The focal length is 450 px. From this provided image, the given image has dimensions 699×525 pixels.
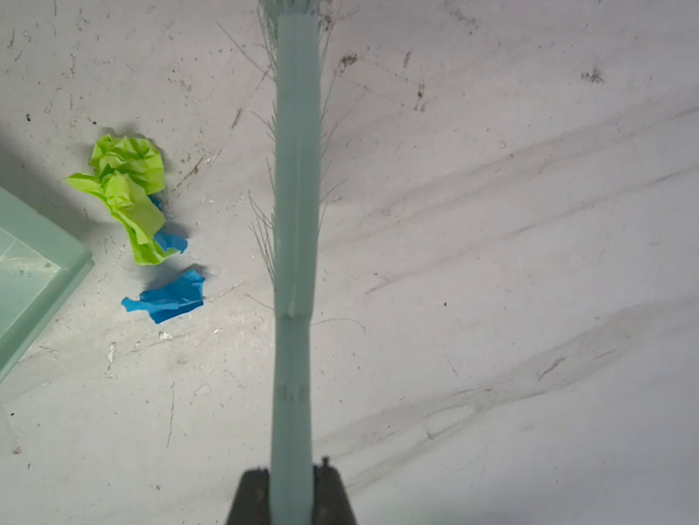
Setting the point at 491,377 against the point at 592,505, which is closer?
the point at 491,377

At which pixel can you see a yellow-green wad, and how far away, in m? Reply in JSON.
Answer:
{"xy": [128, 196], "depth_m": 0.214}

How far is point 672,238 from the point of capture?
0.308m

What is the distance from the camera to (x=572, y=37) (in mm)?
256

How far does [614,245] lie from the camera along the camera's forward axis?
0.301 meters

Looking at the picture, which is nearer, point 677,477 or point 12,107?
point 12,107

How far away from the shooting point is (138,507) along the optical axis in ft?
0.939

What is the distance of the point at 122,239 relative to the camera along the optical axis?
23.4cm

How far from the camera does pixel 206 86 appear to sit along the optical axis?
0.726 ft

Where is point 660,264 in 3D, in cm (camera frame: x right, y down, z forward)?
(19.0, 0.0, 31.2)

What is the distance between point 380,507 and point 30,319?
25.1 centimetres

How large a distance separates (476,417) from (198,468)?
0.185m

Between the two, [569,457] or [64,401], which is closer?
[64,401]

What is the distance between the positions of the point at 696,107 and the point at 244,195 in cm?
26.3

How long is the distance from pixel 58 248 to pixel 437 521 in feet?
0.989

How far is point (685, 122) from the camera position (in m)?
0.286

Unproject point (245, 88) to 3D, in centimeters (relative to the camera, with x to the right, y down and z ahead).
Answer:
(-5.6, -8.6, 22.6)

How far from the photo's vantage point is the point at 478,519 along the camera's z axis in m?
0.346

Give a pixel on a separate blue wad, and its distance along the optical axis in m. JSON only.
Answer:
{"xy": [168, 299], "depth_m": 0.244}
